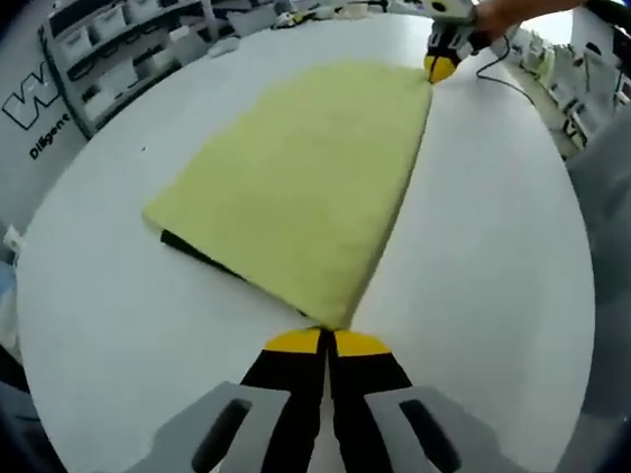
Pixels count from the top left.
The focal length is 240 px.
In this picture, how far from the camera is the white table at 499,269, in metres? Its depth is about 0.126 m.
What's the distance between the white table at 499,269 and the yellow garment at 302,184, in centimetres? roughly 15.9 cm
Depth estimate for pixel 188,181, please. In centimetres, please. It's roughly 21.2 cm from the lens.
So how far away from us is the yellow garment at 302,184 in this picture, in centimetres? Estimated at 18.1 cm.
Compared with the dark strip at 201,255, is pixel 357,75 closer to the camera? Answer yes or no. No
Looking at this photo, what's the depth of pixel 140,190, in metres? Its depth is about 0.231 m.
